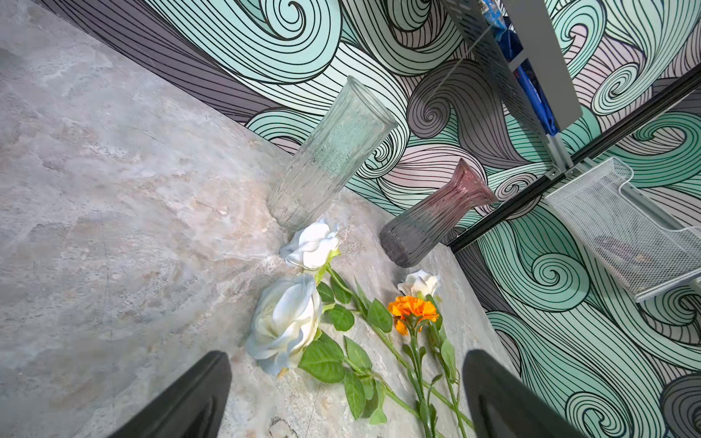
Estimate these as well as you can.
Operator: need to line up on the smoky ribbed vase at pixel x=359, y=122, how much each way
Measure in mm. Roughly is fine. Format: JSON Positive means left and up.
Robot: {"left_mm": -15, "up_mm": 58}
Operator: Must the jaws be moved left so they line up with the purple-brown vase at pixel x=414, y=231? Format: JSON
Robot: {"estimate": false}
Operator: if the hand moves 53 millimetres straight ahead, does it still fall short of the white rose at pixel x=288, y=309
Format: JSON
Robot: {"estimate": true}
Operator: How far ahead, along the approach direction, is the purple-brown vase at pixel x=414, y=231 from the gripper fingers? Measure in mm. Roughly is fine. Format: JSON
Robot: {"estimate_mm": 369}
